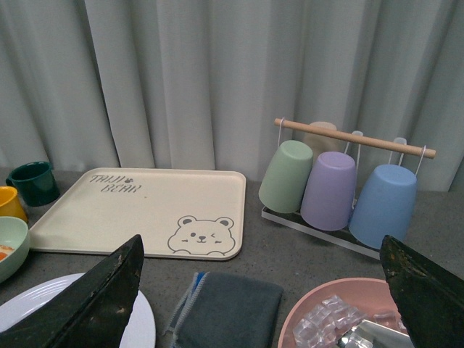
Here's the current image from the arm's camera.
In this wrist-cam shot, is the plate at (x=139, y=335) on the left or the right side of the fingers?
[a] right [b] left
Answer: [b]
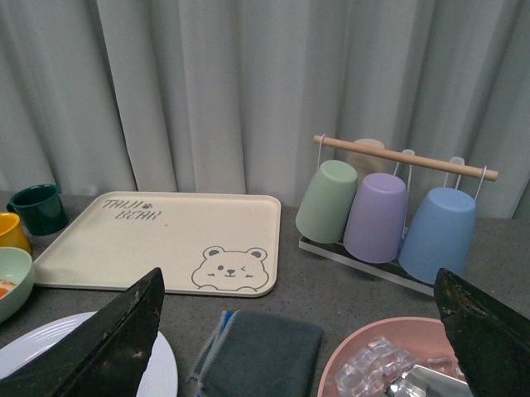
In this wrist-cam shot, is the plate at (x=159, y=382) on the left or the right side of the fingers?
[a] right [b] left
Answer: [b]
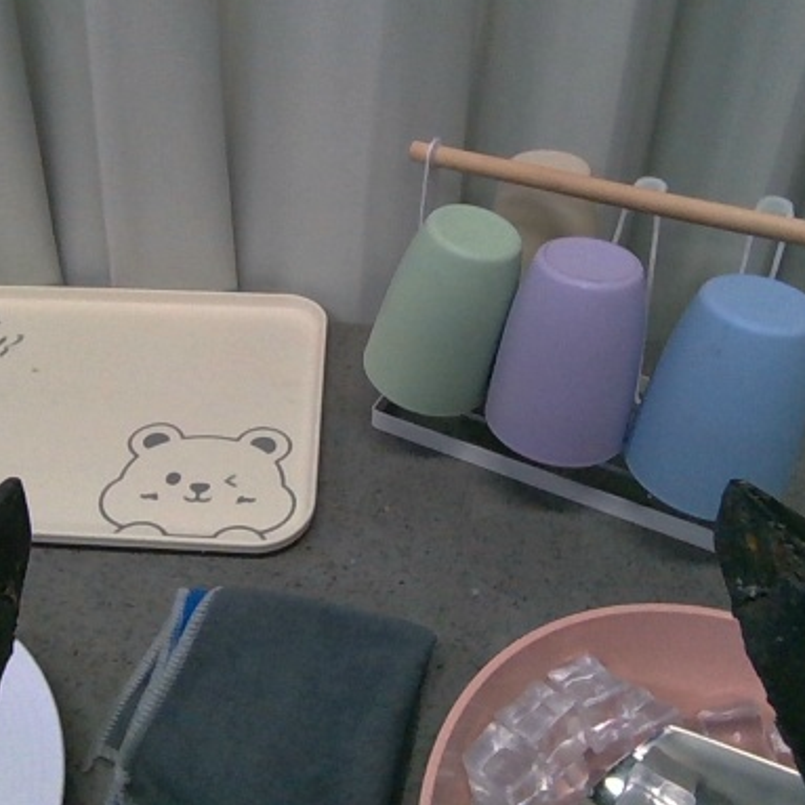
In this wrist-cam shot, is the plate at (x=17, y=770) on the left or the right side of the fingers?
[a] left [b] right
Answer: [a]
